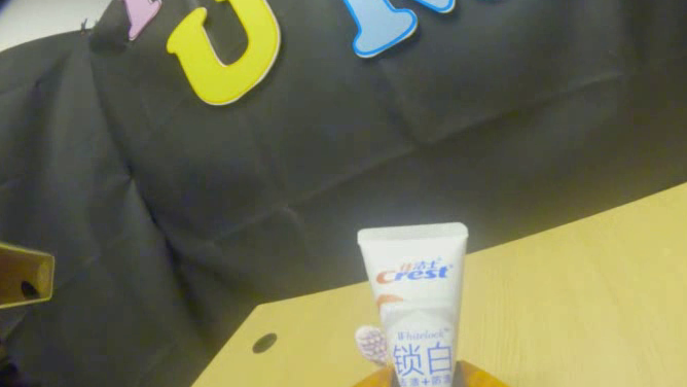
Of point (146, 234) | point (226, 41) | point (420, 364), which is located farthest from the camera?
point (146, 234)

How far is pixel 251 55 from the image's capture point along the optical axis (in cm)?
58.5

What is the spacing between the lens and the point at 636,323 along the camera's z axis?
0.606 feet

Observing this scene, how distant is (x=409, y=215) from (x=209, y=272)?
0.639 m

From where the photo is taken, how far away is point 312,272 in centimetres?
69.2

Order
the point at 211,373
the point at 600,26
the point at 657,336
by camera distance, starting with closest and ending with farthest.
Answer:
the point at 657,336 → the point at 600,26 → the point at 211,373

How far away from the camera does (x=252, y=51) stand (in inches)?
22.89

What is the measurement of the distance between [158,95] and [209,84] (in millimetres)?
220

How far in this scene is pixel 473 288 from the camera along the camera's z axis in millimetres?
398

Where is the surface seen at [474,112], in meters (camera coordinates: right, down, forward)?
(0.183, -0.137, 0.438)

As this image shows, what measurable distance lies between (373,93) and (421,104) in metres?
0.080

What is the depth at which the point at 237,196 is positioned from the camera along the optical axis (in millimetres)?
718

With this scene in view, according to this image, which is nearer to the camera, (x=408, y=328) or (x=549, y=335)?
(x=408, y=328)

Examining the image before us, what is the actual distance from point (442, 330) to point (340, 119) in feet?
1.580

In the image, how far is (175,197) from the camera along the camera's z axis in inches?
32.86

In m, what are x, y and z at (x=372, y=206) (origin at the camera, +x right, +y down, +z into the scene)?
(0.051, 0.025, 0.573)

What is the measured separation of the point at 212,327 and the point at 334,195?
725 mm

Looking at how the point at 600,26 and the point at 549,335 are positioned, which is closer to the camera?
the point at 549,335

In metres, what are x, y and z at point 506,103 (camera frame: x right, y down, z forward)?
(0.222, -0.151, 0.411)

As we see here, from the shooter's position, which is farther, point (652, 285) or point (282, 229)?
point (282, 229)

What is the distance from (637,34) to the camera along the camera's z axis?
0.271 meters

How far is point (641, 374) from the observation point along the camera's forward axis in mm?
137

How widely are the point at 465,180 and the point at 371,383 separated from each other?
0.423m
